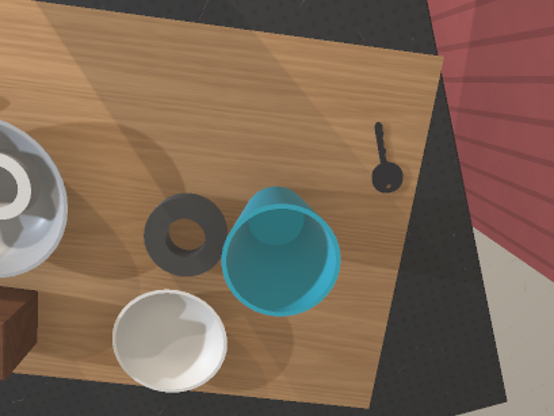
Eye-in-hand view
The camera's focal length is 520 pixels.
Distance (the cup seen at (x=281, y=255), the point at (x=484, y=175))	52 centimeters.
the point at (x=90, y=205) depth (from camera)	42 centimeters.
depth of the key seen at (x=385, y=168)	42 centimeters.
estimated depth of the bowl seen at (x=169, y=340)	45 centimeters.
